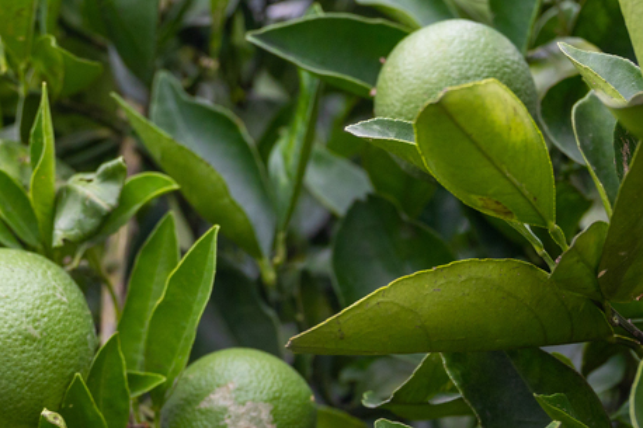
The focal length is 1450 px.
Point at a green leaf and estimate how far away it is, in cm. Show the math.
Location: (459, 315)
Edge pixels: (287, 344), (590, 303)
Size in pixels = sqrt((590 - 287)^2 + (344 - 303)^2) = 306 px
Actual size ≈ 8.0 cm
Depth = focal length * actual size / size in pixels = 1450 * 8.0 / 306 = 37.9 cm
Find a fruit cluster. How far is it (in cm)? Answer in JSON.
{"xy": [7, 389], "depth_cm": 40.0}
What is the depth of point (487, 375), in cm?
42.1
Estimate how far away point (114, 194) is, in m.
0.446
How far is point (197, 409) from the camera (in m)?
0.425
